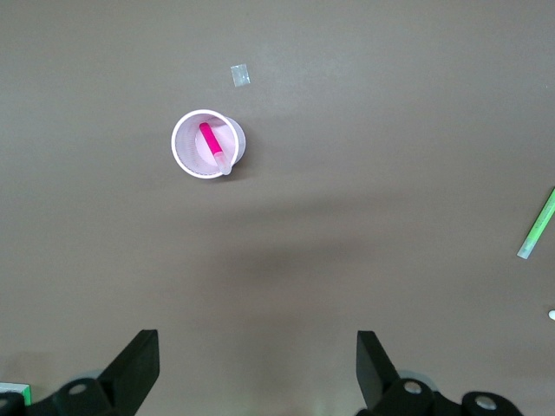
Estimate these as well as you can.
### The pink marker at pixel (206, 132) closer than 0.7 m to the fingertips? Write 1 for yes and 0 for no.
1

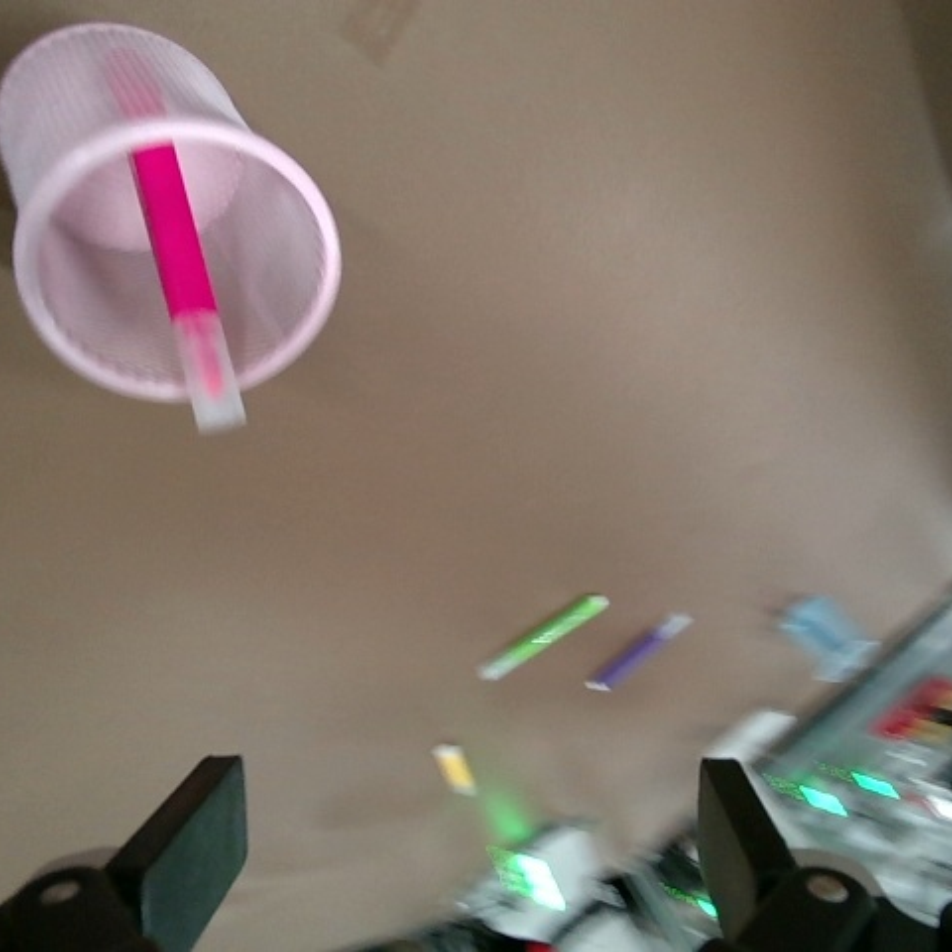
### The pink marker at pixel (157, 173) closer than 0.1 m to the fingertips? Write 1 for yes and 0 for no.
0

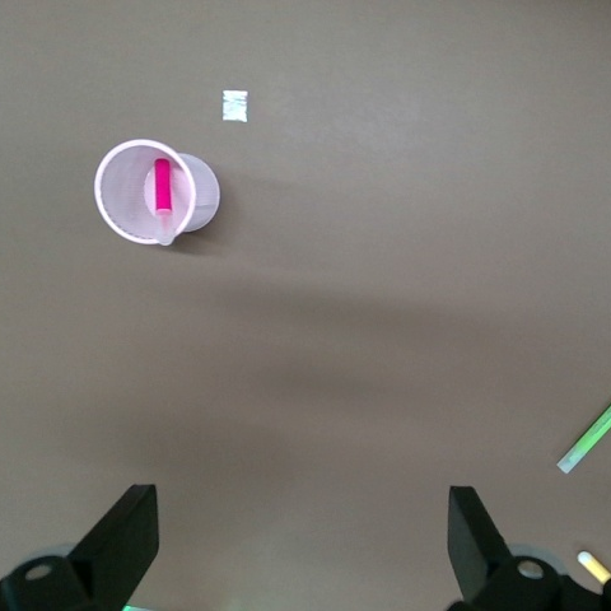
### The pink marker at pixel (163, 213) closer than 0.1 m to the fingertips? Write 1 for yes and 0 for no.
0

